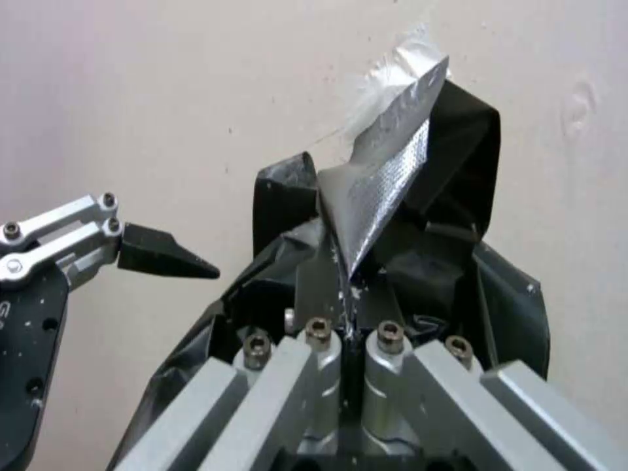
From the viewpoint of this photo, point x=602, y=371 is 24.4 cm away.
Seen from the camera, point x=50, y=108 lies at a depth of 61.0 cm.
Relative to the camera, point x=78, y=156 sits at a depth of 57.6 cm.
